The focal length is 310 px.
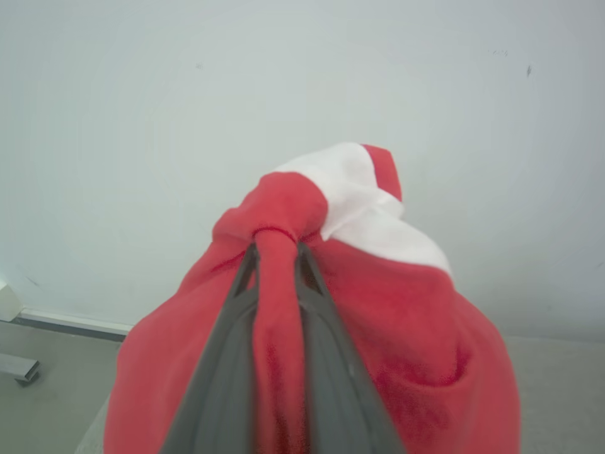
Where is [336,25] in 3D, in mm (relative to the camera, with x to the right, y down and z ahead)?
(34, -206, 311)

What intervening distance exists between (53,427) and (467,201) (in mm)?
785

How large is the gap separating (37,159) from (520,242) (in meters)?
0.71

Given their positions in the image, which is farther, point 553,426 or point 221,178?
point 221,178

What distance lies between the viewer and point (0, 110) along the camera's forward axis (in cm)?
39.6

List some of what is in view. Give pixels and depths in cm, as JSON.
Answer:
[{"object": "pale wall", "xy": [52, 126], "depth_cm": 40.3}]

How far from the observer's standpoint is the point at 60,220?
1.628 feet

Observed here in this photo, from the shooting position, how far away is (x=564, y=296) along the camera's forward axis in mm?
453

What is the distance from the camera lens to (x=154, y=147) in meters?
0.40

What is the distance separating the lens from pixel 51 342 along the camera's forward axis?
646mm

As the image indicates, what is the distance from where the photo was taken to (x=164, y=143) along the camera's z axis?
0.40 m

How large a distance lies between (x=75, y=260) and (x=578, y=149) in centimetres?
77.6

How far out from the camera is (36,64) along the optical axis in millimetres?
356

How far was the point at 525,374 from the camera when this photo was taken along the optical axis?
1.092 ft

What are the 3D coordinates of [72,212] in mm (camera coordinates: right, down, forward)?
(-399, -24, 483)

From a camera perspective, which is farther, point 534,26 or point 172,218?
point 172,218

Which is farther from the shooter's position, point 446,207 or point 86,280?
point 86,280

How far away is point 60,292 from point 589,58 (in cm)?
90.8
